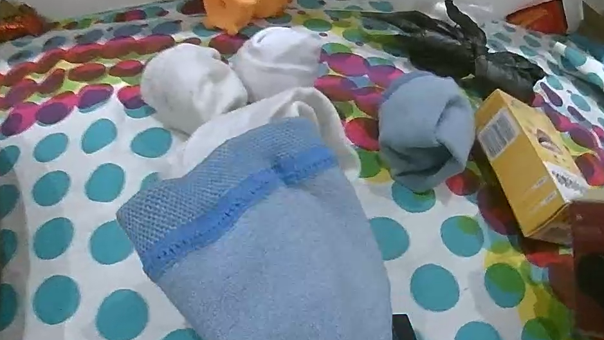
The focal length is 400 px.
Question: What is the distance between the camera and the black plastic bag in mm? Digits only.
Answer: 252

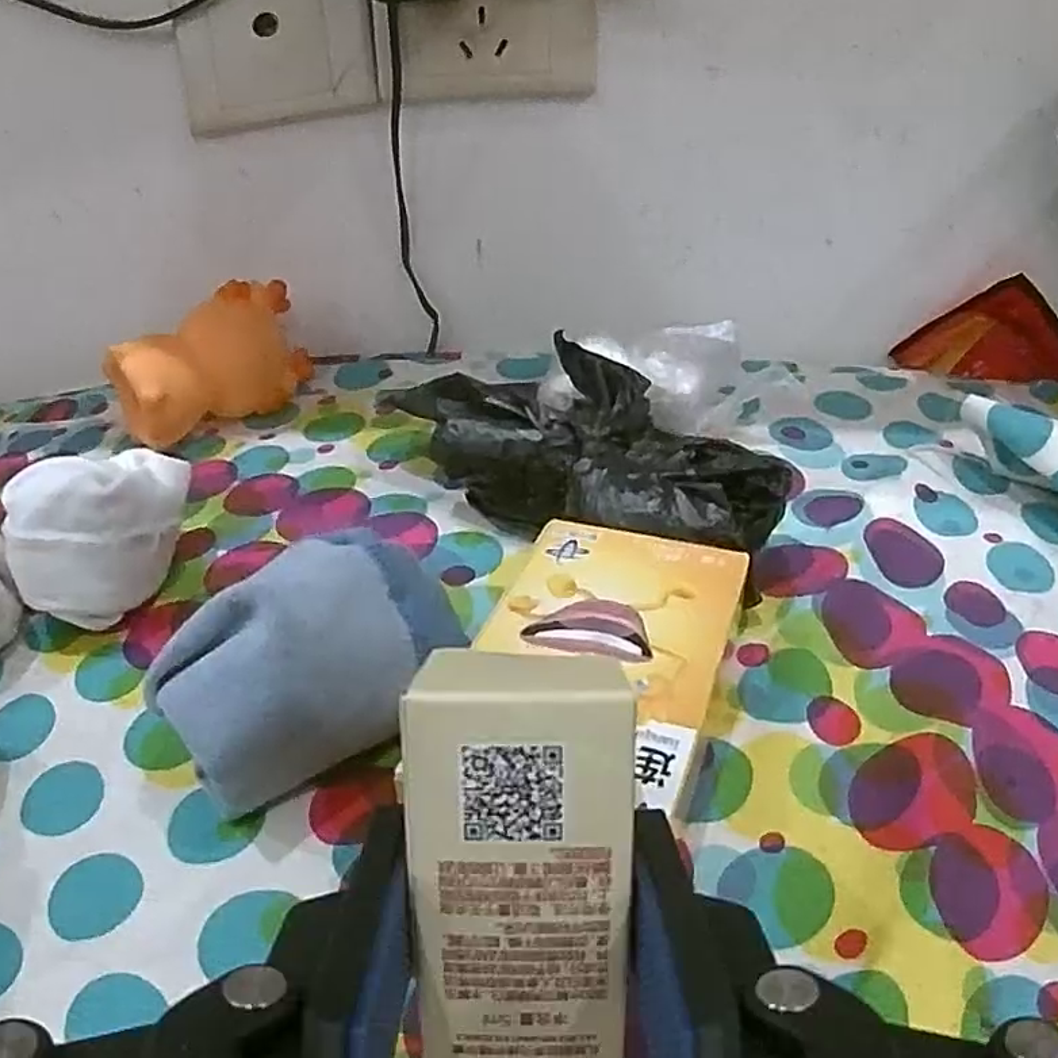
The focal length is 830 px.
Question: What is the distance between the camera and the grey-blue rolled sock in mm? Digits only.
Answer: 161

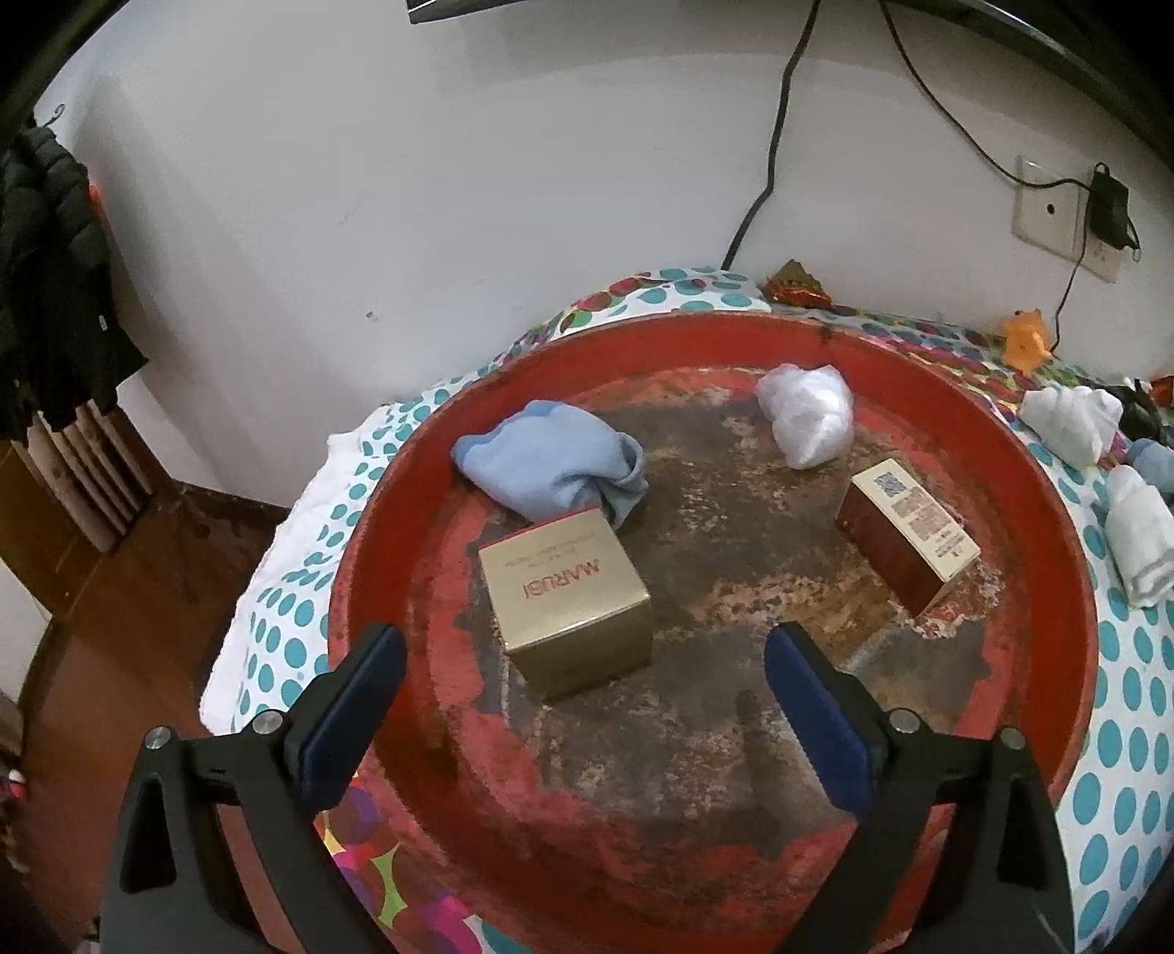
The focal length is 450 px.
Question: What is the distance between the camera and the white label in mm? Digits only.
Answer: 139

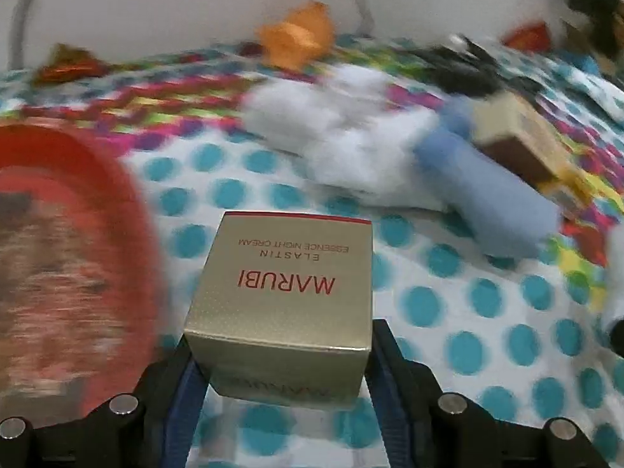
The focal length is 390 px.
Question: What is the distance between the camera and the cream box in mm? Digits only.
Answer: 97

